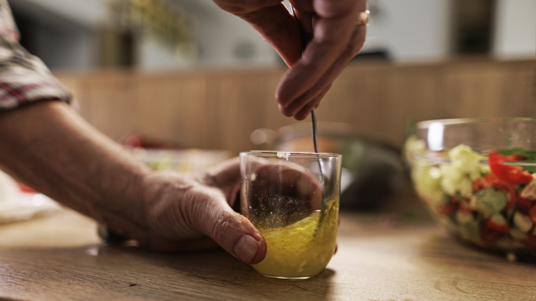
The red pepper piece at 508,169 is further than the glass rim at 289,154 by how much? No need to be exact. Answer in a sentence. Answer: The red pepper piece at 508,169 is farther by 6 cm.
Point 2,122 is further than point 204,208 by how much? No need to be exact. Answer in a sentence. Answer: Point 2,122 is farther by 7 cm.
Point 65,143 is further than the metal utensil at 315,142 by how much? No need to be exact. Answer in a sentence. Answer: Point 65,143 is farther by 7 cm.
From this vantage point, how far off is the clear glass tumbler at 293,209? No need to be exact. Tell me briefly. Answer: 36 cm, roughly.
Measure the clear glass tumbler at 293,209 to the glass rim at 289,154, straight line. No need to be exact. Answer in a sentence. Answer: My estimate is 4 cm.
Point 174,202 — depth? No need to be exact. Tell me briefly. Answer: Roughly 41 cm from the viewpoint.
